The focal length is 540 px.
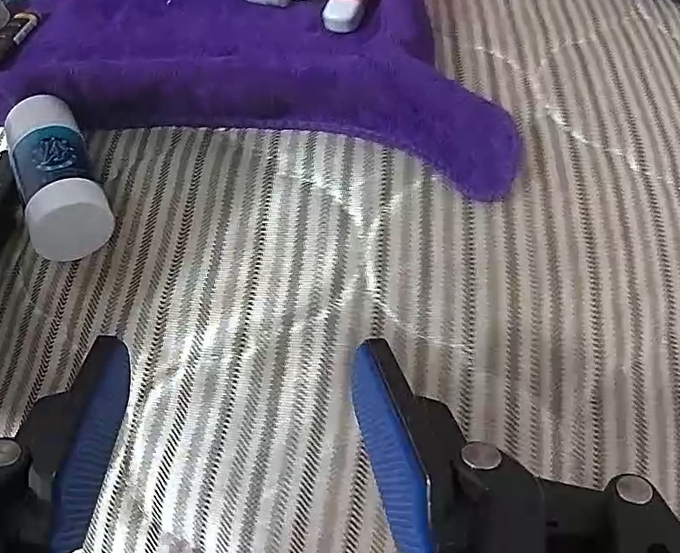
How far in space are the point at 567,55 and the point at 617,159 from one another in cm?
6.2

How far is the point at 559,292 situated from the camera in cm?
18.5

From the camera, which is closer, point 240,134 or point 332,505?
point 332,505

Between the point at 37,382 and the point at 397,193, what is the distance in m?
0.16

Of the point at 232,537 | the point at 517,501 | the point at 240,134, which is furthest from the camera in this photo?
the point at 240,134

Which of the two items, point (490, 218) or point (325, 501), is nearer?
point (325, 501)

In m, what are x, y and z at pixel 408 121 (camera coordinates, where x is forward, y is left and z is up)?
(0.196, -0.027, 0.057)

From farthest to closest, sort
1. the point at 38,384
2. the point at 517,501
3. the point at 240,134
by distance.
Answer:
the point at 240,134 > the point at 38,384 > the point at 517,501

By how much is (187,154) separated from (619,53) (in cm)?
21.8

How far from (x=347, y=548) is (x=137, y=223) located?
0.499 ft

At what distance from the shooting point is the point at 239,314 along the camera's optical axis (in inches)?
7.63

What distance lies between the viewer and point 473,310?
0.19 m

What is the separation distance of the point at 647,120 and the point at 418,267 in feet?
0.43

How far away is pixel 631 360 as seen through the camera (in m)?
0.17

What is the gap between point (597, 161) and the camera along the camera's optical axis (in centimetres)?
20.5

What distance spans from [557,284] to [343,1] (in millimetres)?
161

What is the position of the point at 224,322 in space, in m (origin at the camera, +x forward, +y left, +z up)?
(0.193, 0.042, -0.017)

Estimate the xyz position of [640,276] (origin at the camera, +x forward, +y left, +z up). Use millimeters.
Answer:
(183, -115, -3)

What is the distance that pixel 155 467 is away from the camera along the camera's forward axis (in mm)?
171

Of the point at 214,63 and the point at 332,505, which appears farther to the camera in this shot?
the point at 214,63

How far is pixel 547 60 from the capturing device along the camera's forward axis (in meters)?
0.23

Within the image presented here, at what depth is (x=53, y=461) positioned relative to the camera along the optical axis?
0.07 meters

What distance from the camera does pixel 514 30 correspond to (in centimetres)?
23.9
